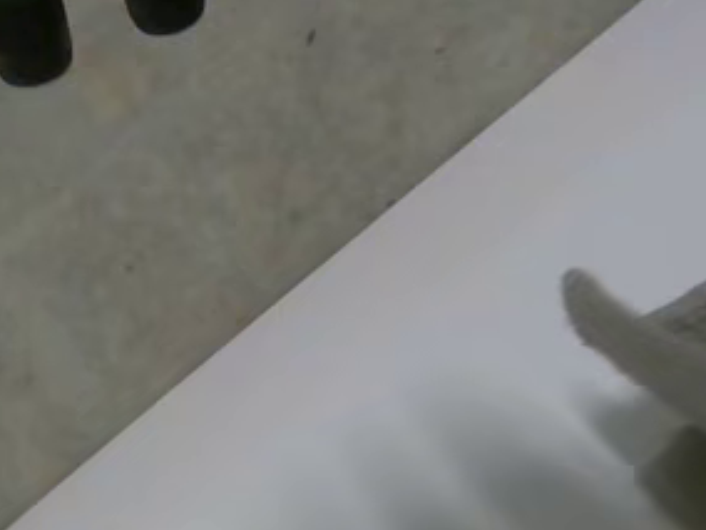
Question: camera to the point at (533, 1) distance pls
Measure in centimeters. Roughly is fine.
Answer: 56 cm.

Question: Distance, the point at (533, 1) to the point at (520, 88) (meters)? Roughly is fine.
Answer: Around 0.05 m.

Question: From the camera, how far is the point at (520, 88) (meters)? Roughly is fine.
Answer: 0.56 m or so.

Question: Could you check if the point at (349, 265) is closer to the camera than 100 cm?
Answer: Yes

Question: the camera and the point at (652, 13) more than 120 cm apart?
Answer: No

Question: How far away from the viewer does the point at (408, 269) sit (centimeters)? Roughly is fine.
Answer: That's 46 cm.

